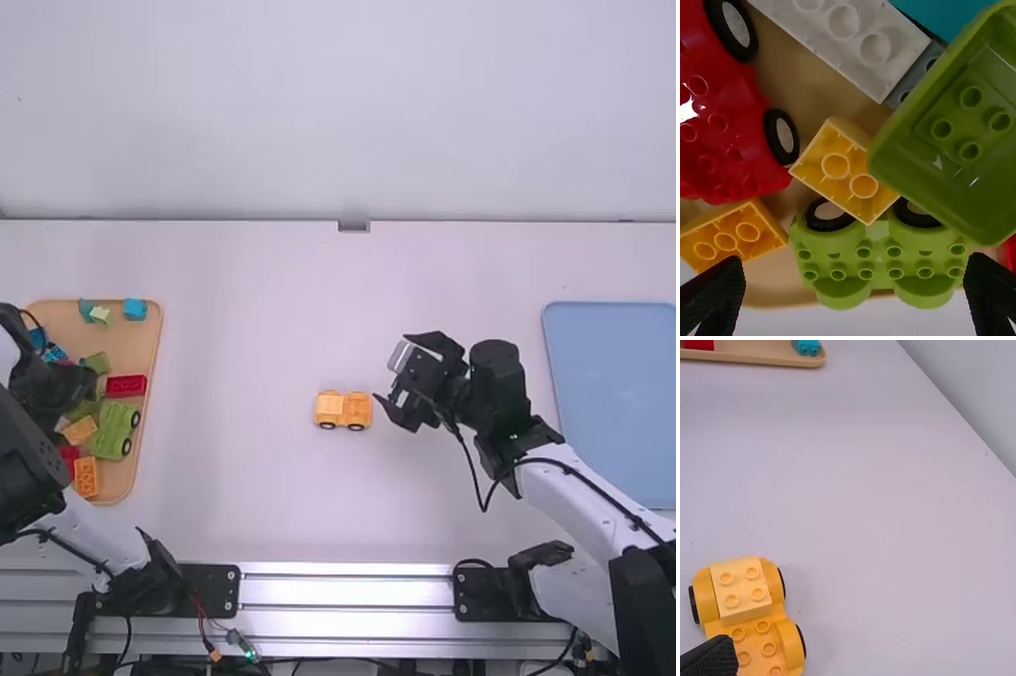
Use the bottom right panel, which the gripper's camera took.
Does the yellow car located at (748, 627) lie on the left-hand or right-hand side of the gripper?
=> Should be left.
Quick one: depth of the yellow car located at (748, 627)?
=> Maybe 20.9 cm.
